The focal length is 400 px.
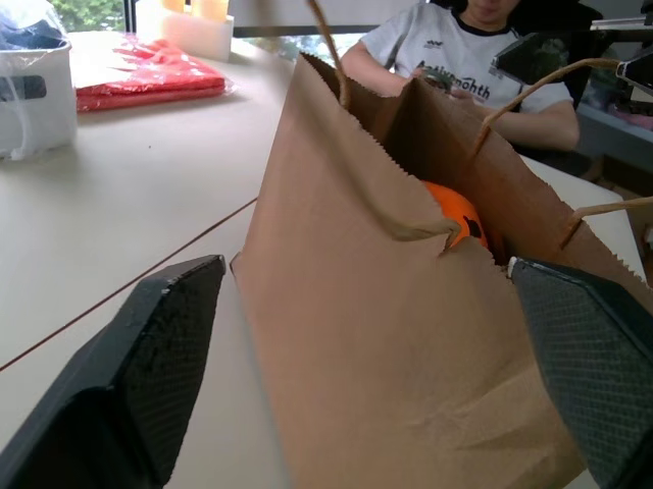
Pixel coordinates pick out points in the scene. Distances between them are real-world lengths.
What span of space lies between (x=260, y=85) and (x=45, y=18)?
319mm

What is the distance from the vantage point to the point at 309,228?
197mm

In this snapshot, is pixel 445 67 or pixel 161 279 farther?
pixel 445 67

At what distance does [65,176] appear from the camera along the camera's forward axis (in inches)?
13.52

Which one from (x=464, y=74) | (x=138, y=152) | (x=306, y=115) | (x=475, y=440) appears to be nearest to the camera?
(x=475, y=440)

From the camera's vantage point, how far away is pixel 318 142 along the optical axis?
0.633ft

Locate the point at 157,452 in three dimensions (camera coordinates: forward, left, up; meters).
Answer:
(0.065, 0.028, -0.034)

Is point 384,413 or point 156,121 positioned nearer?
point 384,413

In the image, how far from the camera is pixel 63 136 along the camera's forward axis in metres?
0.369

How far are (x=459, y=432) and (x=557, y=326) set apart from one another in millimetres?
70

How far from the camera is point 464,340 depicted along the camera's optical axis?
13.2 centimetres

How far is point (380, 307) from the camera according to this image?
0.522 ft

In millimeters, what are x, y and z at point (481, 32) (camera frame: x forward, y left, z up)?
(1056, -404, 562)

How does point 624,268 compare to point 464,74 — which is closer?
point 624,268

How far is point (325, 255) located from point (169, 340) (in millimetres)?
121

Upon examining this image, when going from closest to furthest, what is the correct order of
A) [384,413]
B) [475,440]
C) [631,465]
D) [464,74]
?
[631,465] < [475,440] < [384,413] < [464,74]

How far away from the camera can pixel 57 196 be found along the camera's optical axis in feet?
1.057

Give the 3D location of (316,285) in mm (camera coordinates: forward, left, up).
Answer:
(192, 5, -20)

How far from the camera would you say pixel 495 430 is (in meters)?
0.123

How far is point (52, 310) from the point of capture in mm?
243

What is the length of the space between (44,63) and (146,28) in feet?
1.188

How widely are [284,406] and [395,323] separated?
93 millimetres

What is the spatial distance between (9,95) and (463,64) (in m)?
1.011
